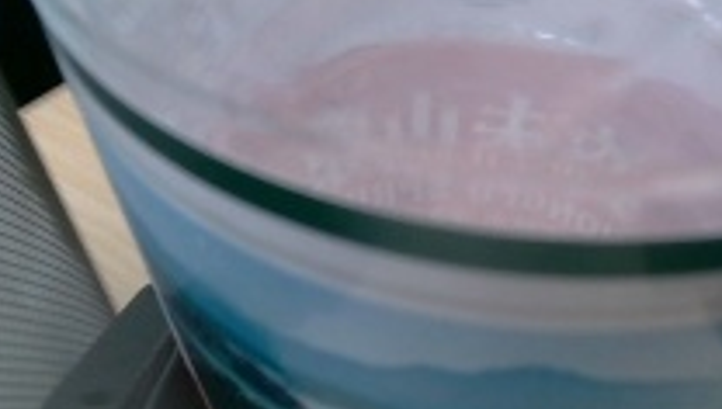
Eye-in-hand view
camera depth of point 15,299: 204 millimetres
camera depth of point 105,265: 399 millimetres
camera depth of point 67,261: 235 millimetres
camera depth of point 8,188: 207 millimetres
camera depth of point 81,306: 239 millimetres
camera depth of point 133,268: 392 millimetres
